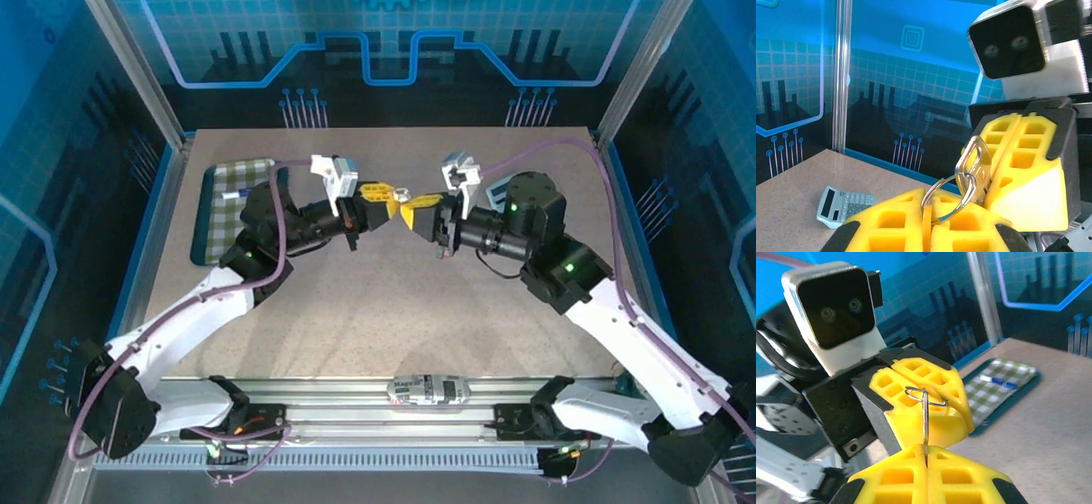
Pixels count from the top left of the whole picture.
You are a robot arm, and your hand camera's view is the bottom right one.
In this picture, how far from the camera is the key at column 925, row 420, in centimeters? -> 9.3
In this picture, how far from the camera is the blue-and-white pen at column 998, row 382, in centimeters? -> 65.1
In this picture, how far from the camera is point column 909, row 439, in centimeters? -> 10.5
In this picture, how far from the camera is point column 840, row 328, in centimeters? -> 12.7
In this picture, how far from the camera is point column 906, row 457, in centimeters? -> 8.0
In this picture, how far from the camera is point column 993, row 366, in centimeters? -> 73.4
